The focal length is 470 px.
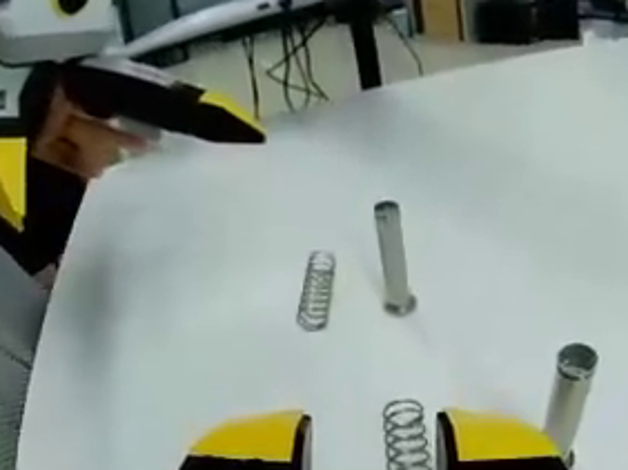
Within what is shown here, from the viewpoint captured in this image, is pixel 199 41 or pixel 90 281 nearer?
pixel 90 281

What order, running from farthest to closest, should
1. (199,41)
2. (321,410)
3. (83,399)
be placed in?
1. (199,41)
2. (83,399)
3. (321,410)

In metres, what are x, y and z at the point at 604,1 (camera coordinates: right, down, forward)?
(3.117, -2.529, 3.952)

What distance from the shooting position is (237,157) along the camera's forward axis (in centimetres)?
49.3

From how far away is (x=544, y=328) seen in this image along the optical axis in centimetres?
19.8

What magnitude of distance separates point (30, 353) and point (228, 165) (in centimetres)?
27.3

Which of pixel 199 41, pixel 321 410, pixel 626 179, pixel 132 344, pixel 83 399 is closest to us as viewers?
pixel 321 410

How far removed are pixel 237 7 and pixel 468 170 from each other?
1.023 ft

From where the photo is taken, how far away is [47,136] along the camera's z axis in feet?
0.890

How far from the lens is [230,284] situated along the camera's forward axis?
0.286 m

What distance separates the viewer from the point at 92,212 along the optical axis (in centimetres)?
44.3

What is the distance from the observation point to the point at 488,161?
0.365 m

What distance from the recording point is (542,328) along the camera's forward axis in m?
0.198

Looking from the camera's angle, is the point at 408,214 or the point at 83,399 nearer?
the point at 83,399

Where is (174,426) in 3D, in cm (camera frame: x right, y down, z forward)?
(-6.4, 8.6, 19.4)

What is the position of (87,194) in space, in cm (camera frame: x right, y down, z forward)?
(-25.9, -4.3, 49.6)

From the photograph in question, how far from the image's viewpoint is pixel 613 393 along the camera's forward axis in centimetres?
15.5

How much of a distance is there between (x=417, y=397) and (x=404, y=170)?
233 millimetres

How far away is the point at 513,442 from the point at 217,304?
209 millimetres

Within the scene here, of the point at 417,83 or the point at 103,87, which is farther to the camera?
the point at 417,83

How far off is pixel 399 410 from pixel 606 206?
0.668 feet

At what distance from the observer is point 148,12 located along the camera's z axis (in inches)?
195.26

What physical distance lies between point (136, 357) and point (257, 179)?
0.223 meters
